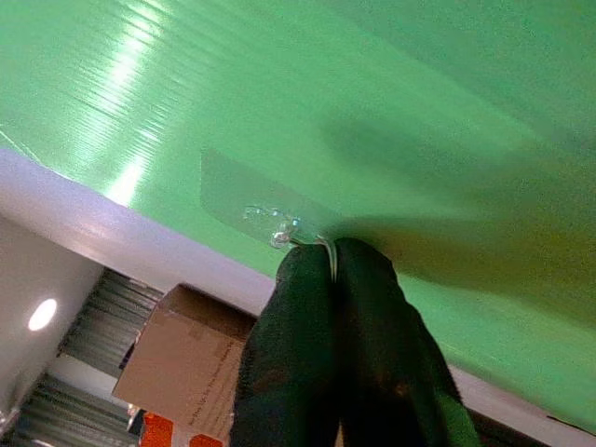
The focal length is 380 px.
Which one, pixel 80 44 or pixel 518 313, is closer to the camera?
pixel 80 44

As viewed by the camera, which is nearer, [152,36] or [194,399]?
[152,36]

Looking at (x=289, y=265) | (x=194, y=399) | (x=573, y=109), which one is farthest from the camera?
(x=194, y=399)

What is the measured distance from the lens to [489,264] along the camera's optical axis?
0.270 ft

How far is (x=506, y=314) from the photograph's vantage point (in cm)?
10.0

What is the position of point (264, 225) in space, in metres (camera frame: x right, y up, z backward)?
(-0.009, -0.002, -0.107)

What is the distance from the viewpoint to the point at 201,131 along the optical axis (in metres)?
0.078

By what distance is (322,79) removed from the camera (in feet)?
0.189

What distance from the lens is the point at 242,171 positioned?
0.086 m

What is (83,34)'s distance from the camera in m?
0.065

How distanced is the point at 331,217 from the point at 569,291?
0.053 metres

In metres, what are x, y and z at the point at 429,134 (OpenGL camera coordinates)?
(0.021, 0.013, -0.059)

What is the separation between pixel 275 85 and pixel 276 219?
0.148 feet

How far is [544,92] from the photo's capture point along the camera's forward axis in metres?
0.049

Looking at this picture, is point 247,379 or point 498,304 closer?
point 247,379

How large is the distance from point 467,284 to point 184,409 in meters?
0.608

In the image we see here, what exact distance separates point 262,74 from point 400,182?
3.1 centimetres

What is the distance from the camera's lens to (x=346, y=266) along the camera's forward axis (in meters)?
0.081

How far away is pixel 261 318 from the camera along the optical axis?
6.9 cm

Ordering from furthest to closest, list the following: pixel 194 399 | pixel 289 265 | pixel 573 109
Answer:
pixel 194 399
pixel 289 265
pixel 573 109

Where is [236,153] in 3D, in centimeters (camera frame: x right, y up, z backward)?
(-1.3, 1.4, -8.0)

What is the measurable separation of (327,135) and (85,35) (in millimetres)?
45
